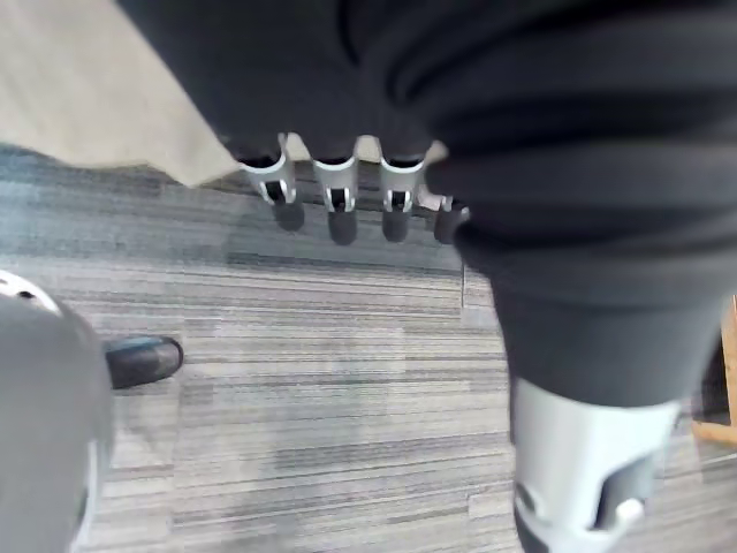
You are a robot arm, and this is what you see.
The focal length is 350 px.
1. Work out how far the spot at pixel x=546, y=513 is from the camera's viewpoint.
Approx. 6.3 centimeters
2. Depth reading at the spot at pixel x=523, y=173?
Approx. 4.9 centimeters
3. Compared with the spot at pixel x=60, y=173, is the spot at pixel x=501, y=437 closer to the camera? True or false?
False
4. How far is the spot at pixel x=546, y=513 to the spot at pixel x=501, y=437?
Approx. 65.3 centimeters
